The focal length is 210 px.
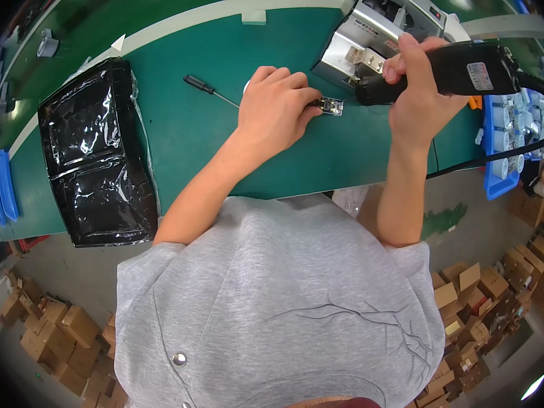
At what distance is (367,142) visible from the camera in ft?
1.118

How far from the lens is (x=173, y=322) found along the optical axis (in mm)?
175

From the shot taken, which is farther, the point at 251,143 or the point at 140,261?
the point at 140,261

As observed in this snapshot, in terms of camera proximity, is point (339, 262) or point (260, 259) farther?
point (339, 262)

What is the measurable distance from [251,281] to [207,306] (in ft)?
0.176

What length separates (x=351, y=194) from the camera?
3.700 feet

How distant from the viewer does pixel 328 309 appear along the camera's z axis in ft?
0.645

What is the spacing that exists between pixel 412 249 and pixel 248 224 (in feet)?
0.826

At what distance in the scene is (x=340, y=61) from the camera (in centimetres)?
22.0

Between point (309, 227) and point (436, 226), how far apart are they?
1.647 m

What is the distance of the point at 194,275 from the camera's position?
230 millimetres

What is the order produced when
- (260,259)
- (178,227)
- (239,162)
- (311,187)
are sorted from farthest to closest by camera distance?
(311,187), (178,227), (239,162), (260,259)

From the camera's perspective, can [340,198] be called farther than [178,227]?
Yes

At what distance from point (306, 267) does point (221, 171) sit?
16.4cm

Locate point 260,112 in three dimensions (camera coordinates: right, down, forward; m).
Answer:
(-0.014, -0.108, 0.231)

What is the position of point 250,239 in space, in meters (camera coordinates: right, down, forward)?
(-0.027, 0.044, 0.257)

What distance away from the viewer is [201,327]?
16.8 cm

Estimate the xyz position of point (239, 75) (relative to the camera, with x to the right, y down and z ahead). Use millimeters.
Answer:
(-57, -214, 299)

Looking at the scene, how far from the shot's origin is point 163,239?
1.011ft

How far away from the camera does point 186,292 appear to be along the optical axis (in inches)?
8.25

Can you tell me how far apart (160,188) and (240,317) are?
0.975 feet

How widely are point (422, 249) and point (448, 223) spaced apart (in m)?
1.640

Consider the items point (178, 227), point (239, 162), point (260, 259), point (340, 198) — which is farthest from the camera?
point (340, 198)
